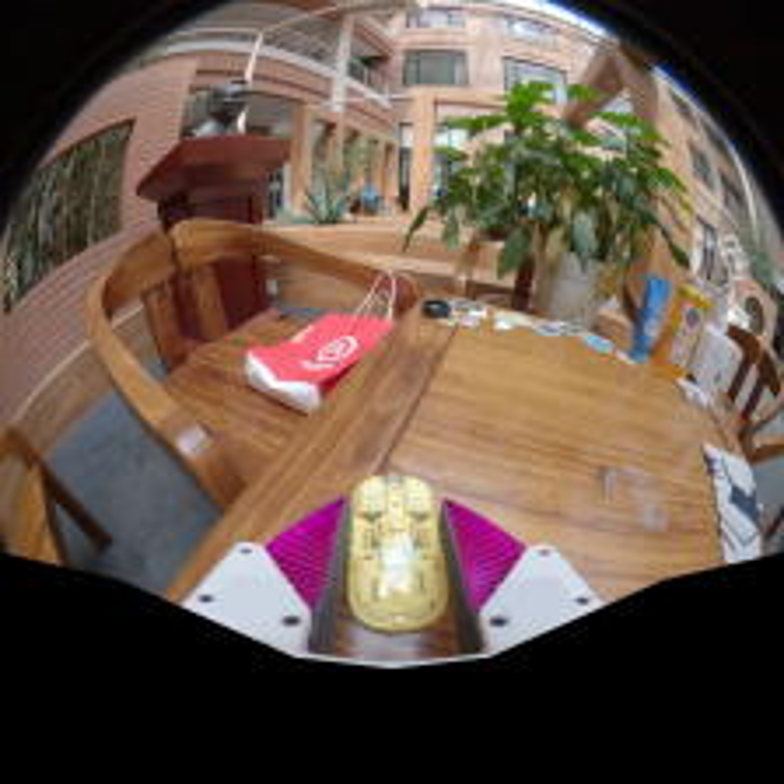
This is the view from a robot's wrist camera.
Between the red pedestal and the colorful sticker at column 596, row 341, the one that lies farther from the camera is the red pedestal.
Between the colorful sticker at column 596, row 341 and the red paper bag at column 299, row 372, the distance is 21.5 in.
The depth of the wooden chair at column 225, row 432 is 18.6 in.
